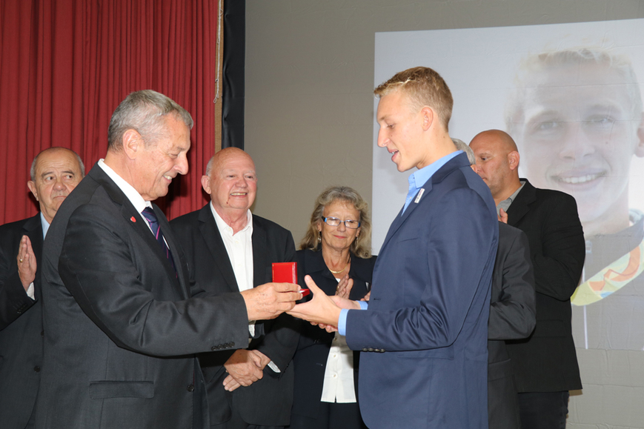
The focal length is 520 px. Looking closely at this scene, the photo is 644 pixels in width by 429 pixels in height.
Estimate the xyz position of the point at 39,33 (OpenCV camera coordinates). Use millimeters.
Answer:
(-1997, -1279, 3686)

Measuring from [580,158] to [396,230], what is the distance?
2.84 metres

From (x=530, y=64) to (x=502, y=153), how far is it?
1231mm

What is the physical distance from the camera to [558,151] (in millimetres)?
3922

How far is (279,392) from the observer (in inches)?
107

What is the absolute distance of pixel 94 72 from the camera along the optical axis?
12.8 feet

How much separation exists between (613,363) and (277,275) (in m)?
2.94

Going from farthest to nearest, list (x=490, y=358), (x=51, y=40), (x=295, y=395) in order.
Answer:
(x=51, y=40) → (x=295, y=395) → (x=490, y=358)

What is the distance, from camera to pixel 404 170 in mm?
1762

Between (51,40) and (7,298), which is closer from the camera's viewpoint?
(7,298)

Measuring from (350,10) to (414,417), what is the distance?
12.0 ft

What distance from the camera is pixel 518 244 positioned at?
2376 millimetres

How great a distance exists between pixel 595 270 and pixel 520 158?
983 mm

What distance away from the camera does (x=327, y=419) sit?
110 inches

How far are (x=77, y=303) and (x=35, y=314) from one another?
3.64ft

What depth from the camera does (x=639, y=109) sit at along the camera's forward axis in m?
3.80

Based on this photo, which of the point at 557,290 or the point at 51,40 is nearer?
the point at 557,290

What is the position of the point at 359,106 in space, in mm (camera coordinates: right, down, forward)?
(314, -900, 4353)

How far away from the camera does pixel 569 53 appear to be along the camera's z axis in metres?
3.95

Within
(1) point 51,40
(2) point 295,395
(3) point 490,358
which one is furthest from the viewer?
(1) point 51,40

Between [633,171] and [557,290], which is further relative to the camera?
[633,171]

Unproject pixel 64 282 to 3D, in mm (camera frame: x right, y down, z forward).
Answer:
(-791, 210, 1601)

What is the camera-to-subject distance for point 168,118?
187 cm
